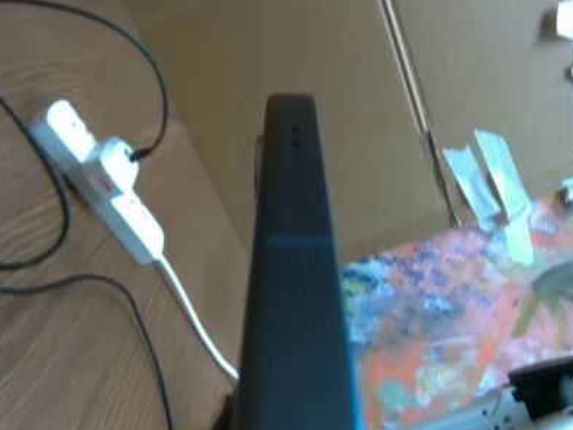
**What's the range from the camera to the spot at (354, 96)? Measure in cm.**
91.2 centimeters from the camera.

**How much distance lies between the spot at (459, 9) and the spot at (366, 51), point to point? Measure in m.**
That's roughly 0.177 meters.

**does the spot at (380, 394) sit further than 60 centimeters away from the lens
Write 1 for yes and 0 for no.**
1

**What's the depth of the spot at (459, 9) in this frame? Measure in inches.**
33.5 inches or so.

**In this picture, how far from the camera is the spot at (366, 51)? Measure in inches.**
Looks like 34.7 inches.

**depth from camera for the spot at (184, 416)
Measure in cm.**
Roughly 53.9 centimeters.

